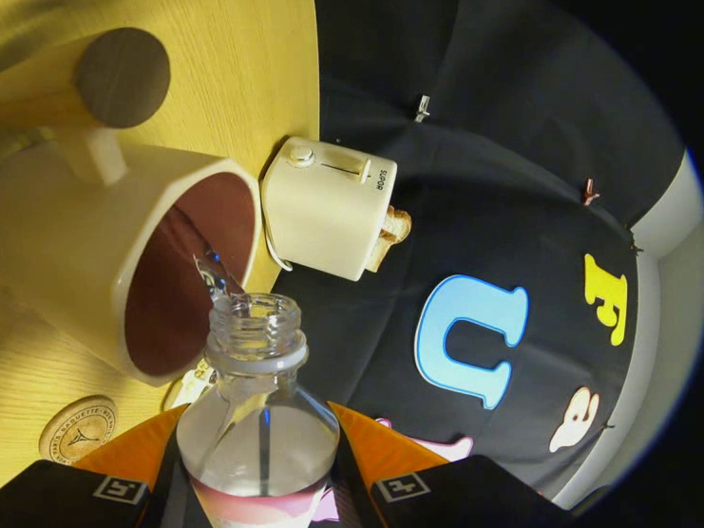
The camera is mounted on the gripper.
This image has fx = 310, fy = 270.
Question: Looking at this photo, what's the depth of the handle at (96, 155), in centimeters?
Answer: 4.5 cm

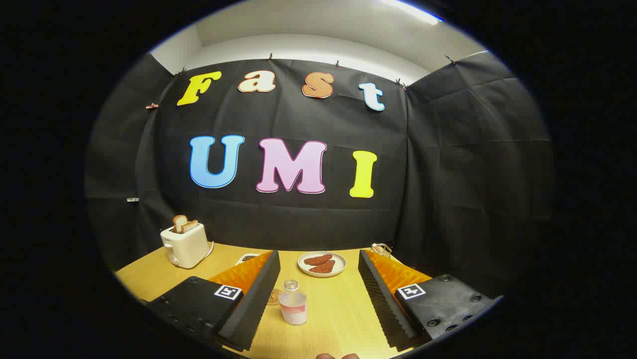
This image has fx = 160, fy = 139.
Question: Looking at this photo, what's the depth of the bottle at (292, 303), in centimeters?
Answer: 23.2 cm

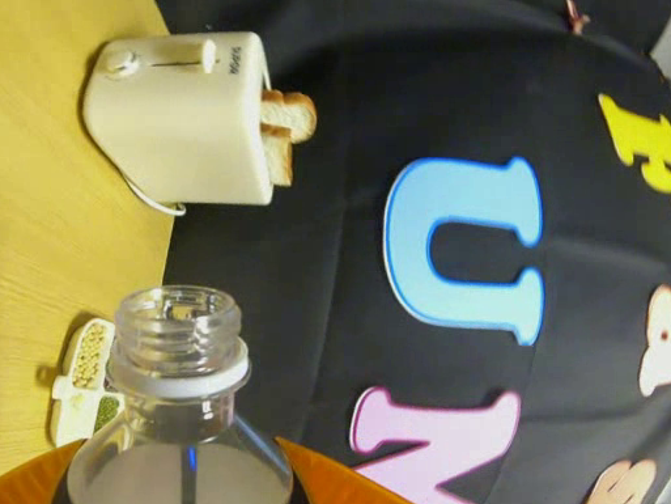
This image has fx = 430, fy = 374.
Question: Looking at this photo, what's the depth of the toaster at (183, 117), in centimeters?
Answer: 31.9 cm

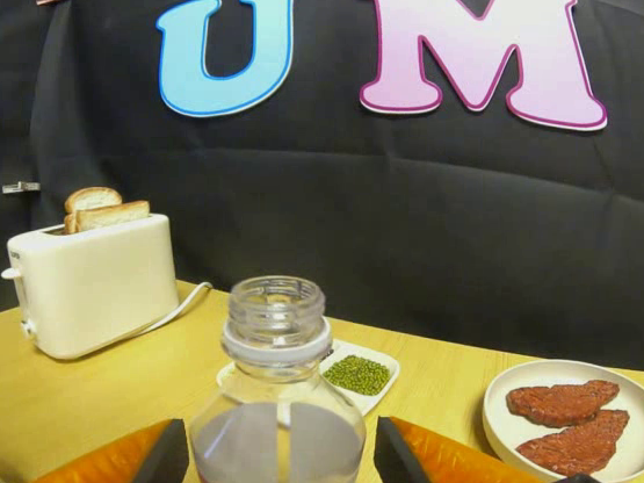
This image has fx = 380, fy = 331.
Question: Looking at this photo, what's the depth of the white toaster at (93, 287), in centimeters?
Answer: 38.0 cm

